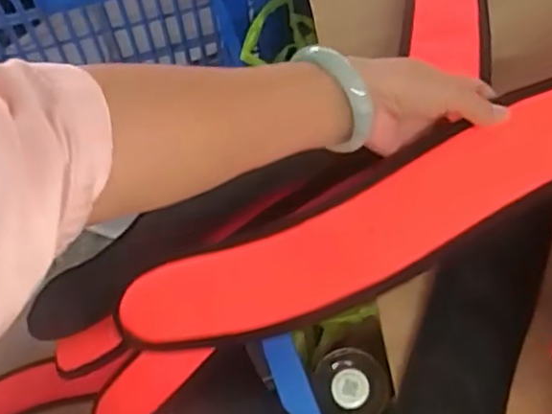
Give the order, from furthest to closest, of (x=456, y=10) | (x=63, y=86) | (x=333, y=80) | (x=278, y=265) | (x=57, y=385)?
(x=57, y=385) > (x=456, y=10) > (x=278, y=265) > (x=333, y=80) > (x=63, y=86)

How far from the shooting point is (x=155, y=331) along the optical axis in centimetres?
48.4

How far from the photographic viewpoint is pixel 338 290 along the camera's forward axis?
0.450 metres

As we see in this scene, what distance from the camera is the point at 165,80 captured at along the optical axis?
357mm

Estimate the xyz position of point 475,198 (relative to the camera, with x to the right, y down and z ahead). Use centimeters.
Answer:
(13.9, -0.6, 45.0)

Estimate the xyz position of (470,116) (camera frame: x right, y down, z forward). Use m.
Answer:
(0.139, -0.065, 0.463)

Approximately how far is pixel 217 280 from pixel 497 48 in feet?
1.235

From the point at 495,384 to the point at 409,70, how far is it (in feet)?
0.775

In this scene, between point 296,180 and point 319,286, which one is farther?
point 296,180

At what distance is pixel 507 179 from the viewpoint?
1.490 ft

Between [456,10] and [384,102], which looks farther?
[456,10]

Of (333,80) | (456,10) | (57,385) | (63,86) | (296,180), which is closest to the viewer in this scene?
(63,86)

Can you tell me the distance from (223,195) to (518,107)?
0.815ft

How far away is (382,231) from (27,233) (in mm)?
256

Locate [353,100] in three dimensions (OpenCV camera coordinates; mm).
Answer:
(50, -69, 423)

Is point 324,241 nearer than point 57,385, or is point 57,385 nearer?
point 324,241

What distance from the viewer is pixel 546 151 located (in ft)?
1.529

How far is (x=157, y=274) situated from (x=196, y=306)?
4.2 centimetres

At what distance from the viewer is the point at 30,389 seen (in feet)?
3.158

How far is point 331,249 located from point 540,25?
1.213 feet

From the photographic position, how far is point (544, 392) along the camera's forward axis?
492mm

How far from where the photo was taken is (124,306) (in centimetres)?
49.4

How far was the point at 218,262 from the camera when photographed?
1.576ft
